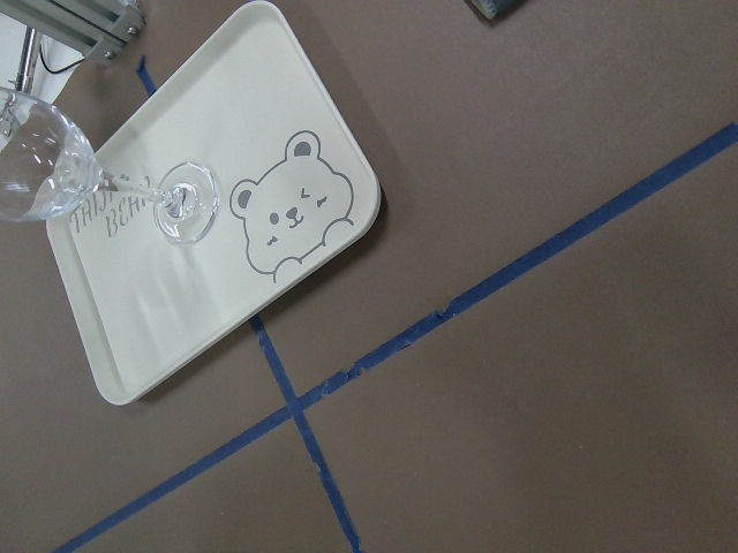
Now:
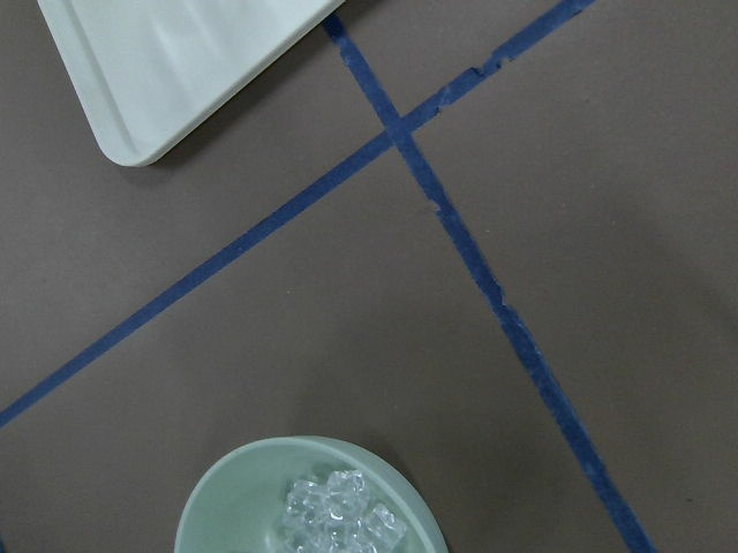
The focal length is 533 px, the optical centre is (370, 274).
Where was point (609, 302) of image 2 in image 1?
out of view
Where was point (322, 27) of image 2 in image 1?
[248, 322]
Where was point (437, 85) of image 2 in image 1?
[320, 379]
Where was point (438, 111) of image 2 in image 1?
[320, 398]
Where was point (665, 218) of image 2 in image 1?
[460, 505]
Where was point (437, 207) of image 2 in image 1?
[319, 469]
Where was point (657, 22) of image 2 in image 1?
[455, 363]
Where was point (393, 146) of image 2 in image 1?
[292, 418]
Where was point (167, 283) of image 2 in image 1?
[142, 492]
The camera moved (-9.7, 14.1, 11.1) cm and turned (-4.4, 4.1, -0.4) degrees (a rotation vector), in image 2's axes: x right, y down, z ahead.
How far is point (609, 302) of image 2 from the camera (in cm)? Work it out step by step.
In image 1: out of view, so can't triangulate
Depth by eye ~ 23.8 cm
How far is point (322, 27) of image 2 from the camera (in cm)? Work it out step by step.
In image 1: (248, 322)
Lens distortion: small
With the camera's turn undone = (248, 322) rotated by (4.4, -4.1, 0.4) degrees = (207, 280)
Shift in y = 280 - 27 = 253 px
Pixels from centre = 280 - 274 = 6 px
Depth = (focal length * move down - pixels from centre * move ahead) / shift = (533 * 14.1 - 6 * 11.1) / 253 = (7515.3 - 66.6) / 253 = 7448.7 / 253 = 29.4 cm
